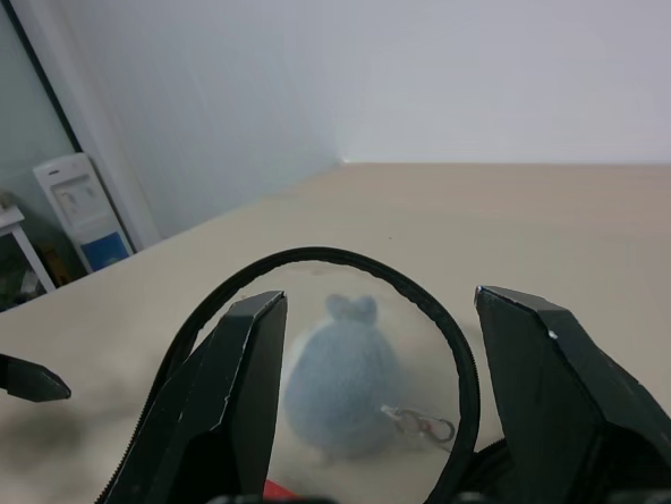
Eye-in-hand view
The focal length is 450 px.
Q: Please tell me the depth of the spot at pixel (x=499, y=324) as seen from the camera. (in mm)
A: 92 millimetres
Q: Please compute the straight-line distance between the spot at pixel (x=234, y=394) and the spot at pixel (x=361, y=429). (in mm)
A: 178 millimetres
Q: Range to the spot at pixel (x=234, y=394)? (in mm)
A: 62 millimetres
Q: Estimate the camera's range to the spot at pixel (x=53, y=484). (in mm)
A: 292 millimetres
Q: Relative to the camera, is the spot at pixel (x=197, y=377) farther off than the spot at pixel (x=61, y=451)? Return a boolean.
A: false
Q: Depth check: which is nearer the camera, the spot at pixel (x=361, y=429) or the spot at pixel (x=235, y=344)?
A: the spot at pixel (x=235, y=344)
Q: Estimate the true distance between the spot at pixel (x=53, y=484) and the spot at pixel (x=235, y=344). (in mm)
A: 314 millimetres
